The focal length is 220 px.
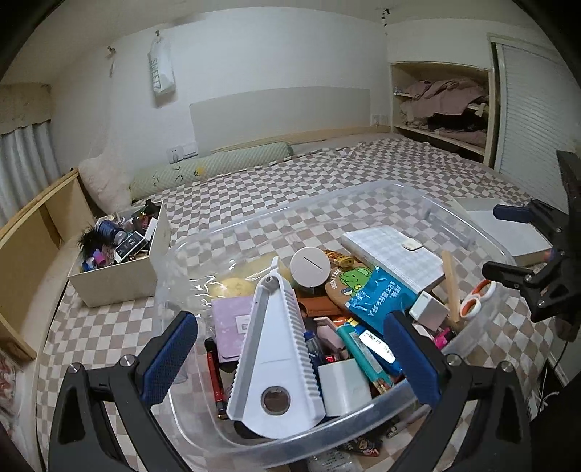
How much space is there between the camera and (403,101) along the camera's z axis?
4.077 feet

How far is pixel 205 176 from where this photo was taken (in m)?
1.03

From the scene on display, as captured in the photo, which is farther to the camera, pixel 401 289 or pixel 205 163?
pixel 205 163

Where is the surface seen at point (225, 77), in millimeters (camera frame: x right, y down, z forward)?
(-330, -901, 894)

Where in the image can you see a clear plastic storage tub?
(363, 203)

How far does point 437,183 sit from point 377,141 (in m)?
0.62

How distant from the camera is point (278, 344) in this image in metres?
0.19

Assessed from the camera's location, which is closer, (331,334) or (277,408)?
(277,408)

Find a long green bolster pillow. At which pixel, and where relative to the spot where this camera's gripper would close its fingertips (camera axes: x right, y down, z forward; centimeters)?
(210, 167), offset (-39.1, -44.4, 90.3)

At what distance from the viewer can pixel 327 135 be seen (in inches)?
51.27

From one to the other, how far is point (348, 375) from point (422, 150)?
1.38 m

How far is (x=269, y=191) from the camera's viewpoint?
83.2cm

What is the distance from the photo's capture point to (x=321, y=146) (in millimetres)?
1207

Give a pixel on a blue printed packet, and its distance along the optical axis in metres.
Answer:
(377,294), 0.227 metres

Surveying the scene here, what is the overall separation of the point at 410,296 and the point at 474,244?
0.13 meters

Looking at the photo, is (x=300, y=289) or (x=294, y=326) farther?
(x=300, y=289)

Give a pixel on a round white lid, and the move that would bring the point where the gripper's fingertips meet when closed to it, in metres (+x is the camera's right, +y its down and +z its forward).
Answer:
(310, 267), offset (0.027, -0.012, 0.136)

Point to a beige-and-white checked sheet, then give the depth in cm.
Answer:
(326, 171), 92.7 cm

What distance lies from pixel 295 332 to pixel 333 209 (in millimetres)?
206

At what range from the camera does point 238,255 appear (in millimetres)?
290

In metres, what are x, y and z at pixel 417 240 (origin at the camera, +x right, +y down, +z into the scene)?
(0.208, -0.012, 0.316)

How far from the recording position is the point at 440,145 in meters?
1.12
